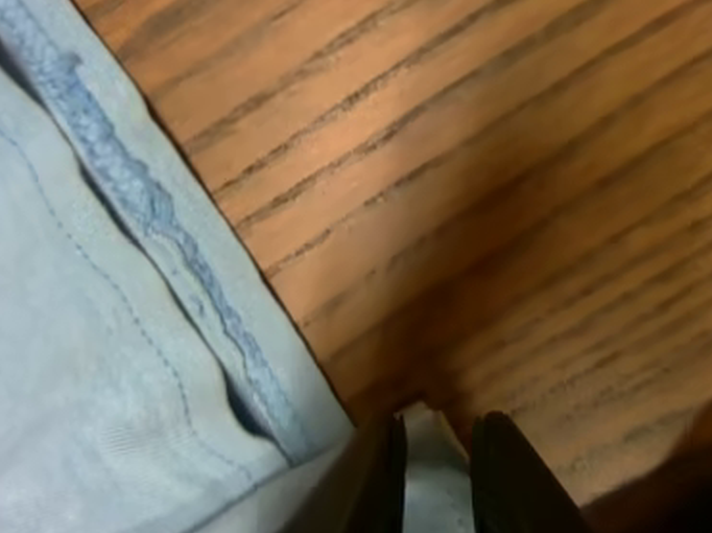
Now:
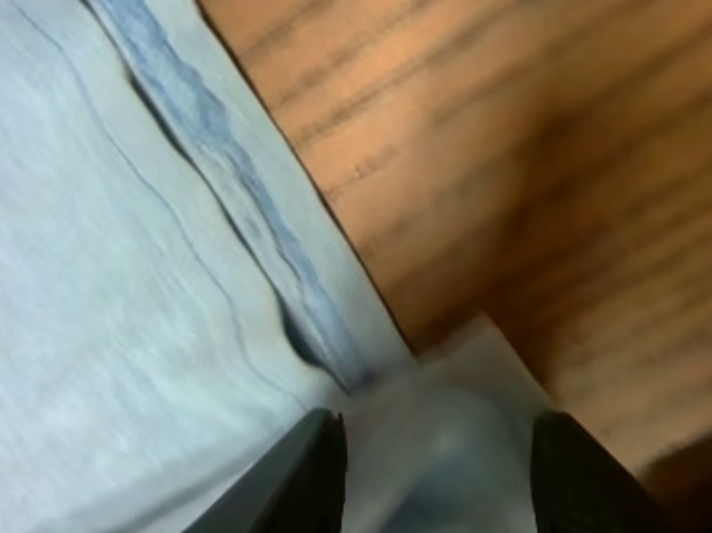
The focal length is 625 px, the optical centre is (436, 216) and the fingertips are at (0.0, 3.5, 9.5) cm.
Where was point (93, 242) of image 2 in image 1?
[44, 323]
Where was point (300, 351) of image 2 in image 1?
[245, 423]
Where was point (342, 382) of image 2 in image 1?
[286, 452]
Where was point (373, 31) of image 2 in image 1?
[307, 125]
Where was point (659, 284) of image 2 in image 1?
[571, 348]
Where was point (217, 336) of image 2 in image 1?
[165, 410]
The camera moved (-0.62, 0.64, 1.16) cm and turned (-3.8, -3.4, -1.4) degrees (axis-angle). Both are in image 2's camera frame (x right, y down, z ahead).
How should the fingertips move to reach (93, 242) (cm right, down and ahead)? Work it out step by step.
In image 1: (44, 323)
Lens distortion: small
With the camera's turn undone = (44, 323) rotated by (3.8, 3.4, 1.4) degrees = (95, 269)
Shift in y = 269 − 242 = 27 px
Pixels from centre = 269 − 216 = 53 px
Depth = (focal length × move down − pixels from centre × move ahead) / shift = (625 × 0.64 − 53 × 1.16) / 27 = (400 − 61.48) / 27 = 338.52 / 27 = 12.5 cm
Right of the camera = (x − centre x) × depth / focal length = (93 − 436) × 12.5 / 625 = -6.9 cm
Down from the camera = (y − centre y) × depth / focal length = (242 − 216) × 12.5 / 625 = 0.5 cm
Offset = (right, down, depth) − fingertips = (-6.9, 0.5, 12.5) − (0.0, 3.5, 9.5) = (-6.9, -3.0, 3.0) cm
Would closing now pinch that exact spot? no
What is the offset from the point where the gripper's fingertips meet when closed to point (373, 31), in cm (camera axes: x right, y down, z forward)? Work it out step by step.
In image 1: (307, 125)
Lens distortion: small
With the camera's turn undone = (307, 125) rotated by (3.8, 3.4, 1.4) degrees = (347, 81)
Shift in y = 81 − 31 = 50 px
Pixels from centre = 81 − 216 = -135 px
Depth = (focal length × move down − pixels from centre × move ahead) / shift = (625 × 0.64 − (-135) × 1.16) / 50 = (400 − (-156.6)) / 50 = 556.6 / 50 = 11.1 cm
Right of the camera = (x − centre x) × depth / focal length = (373 − 436) × 11.1 / 625 = -1.1 cm
Down from the camera = (y − centre y) × depth / focal length = (31 − 216) × 11.1 / 625 = -3.3 cm
Offset = (right, down, depth) − fingertips = (-1.1, -3.3, 11.1) − (0.0, 3.5, 9.5) = (-1.1, -6.8, 1.6) cm
Would closing now pinch that exact spot? no
